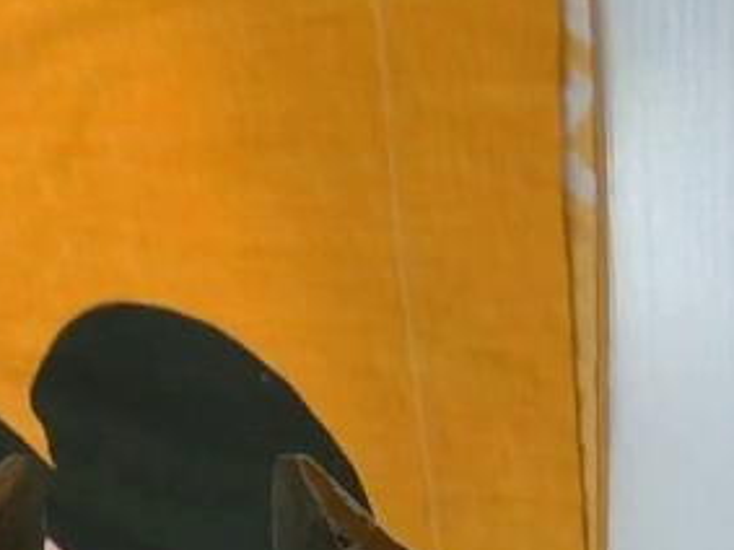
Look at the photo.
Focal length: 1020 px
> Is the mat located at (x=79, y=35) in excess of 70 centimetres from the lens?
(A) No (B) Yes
(A)
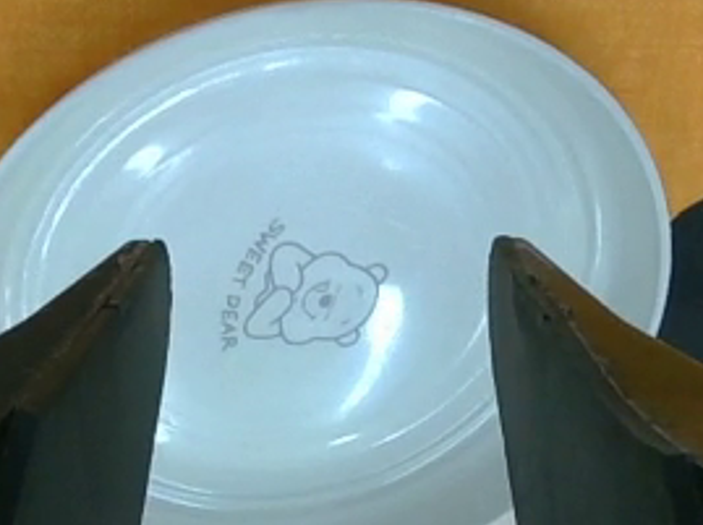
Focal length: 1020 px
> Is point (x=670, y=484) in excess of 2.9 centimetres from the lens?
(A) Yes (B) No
(A)
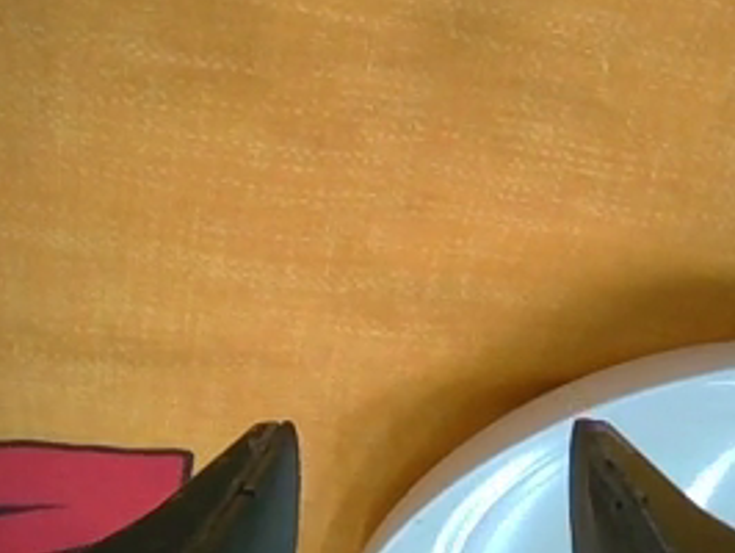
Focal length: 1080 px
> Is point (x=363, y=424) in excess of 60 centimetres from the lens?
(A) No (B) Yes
(A)
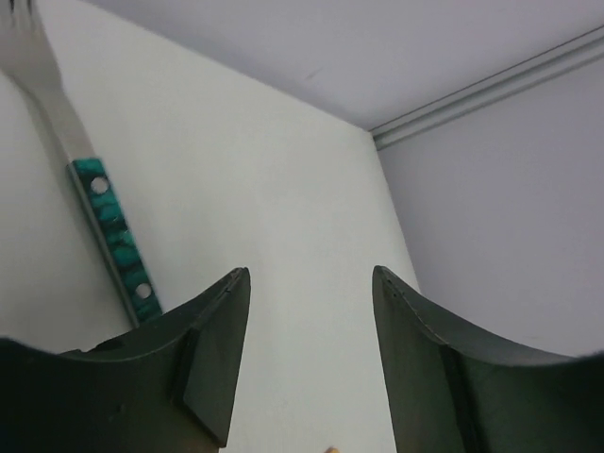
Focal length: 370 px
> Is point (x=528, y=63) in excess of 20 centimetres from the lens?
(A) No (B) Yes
(B)
